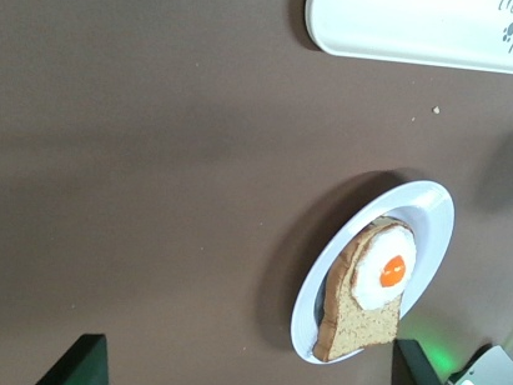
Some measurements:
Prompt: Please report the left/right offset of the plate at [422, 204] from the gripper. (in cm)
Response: Right 15 cm

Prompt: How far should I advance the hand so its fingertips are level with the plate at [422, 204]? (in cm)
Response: Approximately 31 cm

